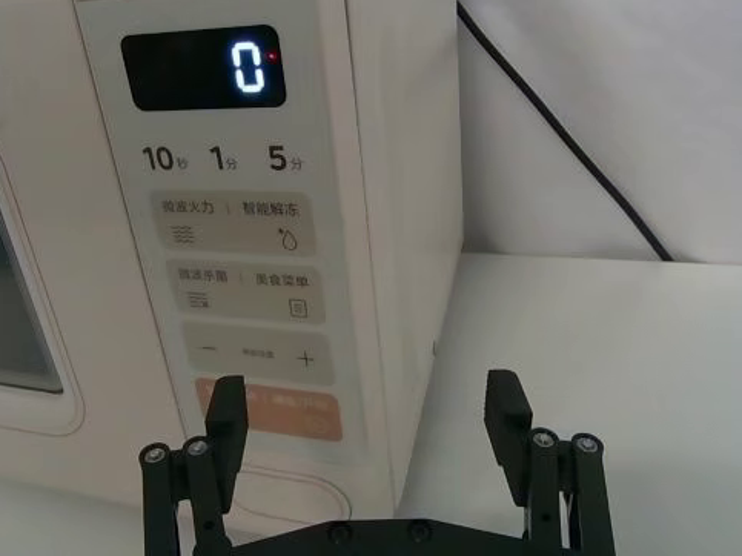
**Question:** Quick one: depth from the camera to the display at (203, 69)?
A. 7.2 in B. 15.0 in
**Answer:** A

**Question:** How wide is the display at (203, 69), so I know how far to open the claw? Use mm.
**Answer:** 24 mm

